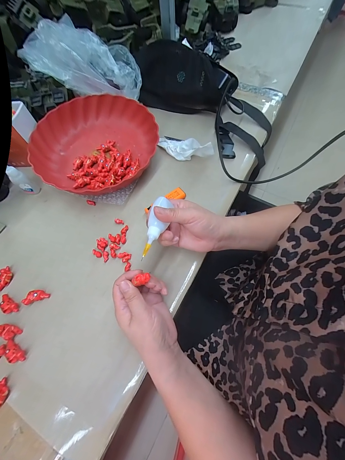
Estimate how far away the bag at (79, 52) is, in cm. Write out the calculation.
Edge pixels: (29, 34), (139, 95)
Actual size ≈ 26.6 cm
Apparent size = √((139 - 29)² + (95 - 34)²) = 126 px
Focal length ≈ 190 px
Depth = focal length × actual size / apparent size = 190 × 26.6 / 126 = 40.1 cm
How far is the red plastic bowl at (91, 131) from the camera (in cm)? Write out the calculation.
Edge pixels: (28, 144), (157, 144)
Actual size ≈ 27.0 cm
Apparent size = 157 - 28 = 129 px
Depth = focal length × actual size / apparent size = 190 × 27.0 / 129 = 39.8 cm
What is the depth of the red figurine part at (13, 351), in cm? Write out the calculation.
Edge pixels: (12, 340), (12, 363)
Actual size ≈ 3.3 cm
Apparent size = 363 - 340 = 23 px
Depth = focal length × actual size / apparent size = 190 × 3.3 / 23 = 27.3 cm
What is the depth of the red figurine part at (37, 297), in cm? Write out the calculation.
Edge pixels: (21, 303), (49, 293)
Actual size ≈ 4.6 cm
Apparent size = √((49 - 21)² + (303 - 293)²) = 30 px
Depth = focal length × actual size / apparent size = 190 × 4.6 / 30 = 29.1 cm
